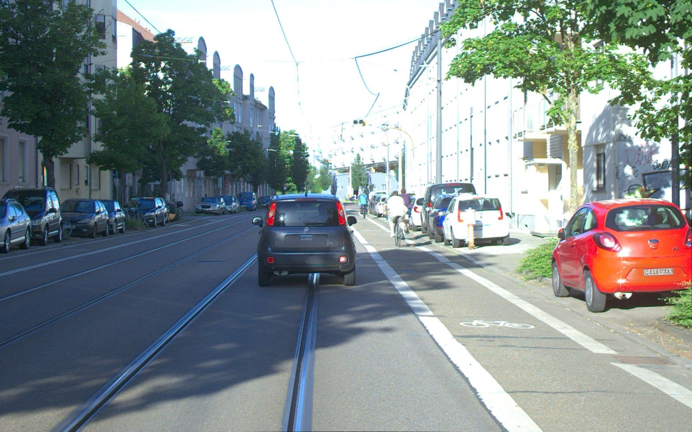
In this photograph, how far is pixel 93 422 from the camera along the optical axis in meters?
8.12

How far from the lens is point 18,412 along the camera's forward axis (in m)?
8.43

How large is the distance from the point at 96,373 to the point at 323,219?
31.0 feet

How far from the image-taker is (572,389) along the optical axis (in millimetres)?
9775

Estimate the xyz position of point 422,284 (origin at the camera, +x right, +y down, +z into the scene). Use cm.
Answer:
(130, 120, 2038)

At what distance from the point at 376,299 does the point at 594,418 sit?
8.88 meters

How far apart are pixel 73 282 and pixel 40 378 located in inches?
414

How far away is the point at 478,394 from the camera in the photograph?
9.33m

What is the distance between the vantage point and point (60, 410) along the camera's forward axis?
28.0ft

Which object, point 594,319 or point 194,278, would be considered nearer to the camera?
point 594,319

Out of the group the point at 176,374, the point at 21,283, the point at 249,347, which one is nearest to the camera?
the point at 176,374

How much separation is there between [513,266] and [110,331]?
44.7 feet

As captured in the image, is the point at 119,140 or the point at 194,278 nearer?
the point at 194,278

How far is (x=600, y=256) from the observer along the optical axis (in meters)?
16.6

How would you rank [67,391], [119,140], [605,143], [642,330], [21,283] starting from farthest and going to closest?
[119,140]
[605,143]
[21,283]
[642,330]
[67,391]

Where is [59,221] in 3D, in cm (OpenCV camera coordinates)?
(-910, 32, 3951)

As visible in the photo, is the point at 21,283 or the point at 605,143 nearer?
the point at 21,283

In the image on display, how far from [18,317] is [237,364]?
16.4ft

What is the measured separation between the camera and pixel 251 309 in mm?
15721

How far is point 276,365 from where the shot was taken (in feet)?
34.9

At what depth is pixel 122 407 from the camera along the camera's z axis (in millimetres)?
8656

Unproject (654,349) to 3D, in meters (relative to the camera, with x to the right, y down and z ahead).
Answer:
(3.25, 1.44, 12.91)

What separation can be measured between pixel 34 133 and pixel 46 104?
29.5 ft
